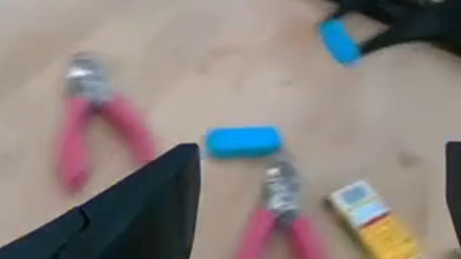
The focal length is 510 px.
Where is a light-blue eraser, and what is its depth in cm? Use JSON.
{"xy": [231, 142], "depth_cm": 39.0}
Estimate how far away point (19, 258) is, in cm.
6.0
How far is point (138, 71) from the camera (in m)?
0.44
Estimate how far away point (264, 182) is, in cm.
37.9
